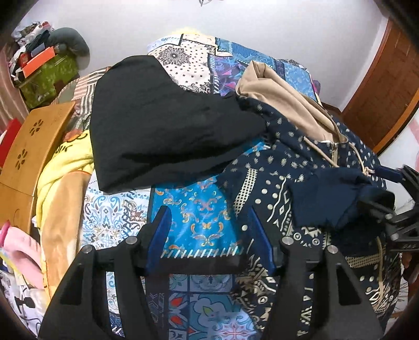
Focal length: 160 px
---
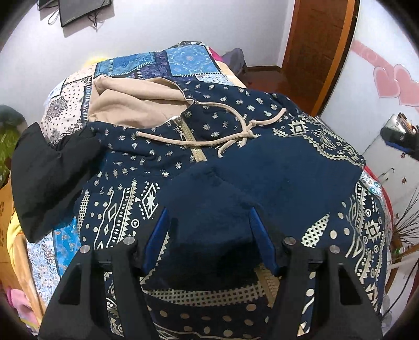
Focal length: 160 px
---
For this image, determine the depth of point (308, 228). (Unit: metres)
About 0.113 m

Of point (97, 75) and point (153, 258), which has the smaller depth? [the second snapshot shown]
Point (153, 258)

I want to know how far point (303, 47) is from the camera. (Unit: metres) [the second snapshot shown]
About 1.218 m

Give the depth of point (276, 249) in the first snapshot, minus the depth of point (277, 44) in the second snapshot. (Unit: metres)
-1.378 m

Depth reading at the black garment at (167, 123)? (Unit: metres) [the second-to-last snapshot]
About 0.205 m

